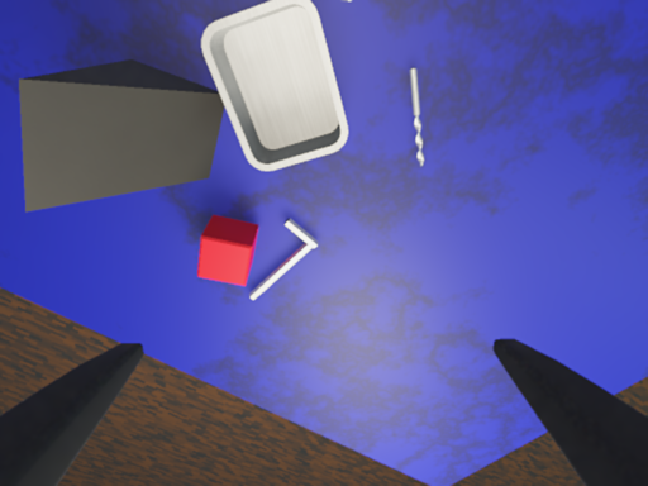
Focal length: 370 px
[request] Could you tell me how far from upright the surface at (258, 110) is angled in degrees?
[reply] 90
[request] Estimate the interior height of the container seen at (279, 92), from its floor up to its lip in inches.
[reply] 1.2
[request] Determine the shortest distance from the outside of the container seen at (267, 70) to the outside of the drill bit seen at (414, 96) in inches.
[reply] 1.7
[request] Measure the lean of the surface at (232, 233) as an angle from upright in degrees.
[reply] 0
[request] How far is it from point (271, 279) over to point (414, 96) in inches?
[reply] 6.6
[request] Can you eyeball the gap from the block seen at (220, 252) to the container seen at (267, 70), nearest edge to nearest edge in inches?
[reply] 2.2
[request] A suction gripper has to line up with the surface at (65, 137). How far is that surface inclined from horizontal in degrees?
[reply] 59
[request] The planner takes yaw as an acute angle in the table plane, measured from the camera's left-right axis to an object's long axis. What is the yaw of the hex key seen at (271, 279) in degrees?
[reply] 46
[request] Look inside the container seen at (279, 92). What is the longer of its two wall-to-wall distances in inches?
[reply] 2.8
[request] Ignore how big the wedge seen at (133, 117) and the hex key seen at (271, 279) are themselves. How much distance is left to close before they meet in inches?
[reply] 2.4
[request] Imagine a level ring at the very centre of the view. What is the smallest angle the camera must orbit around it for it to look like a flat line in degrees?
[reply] 59
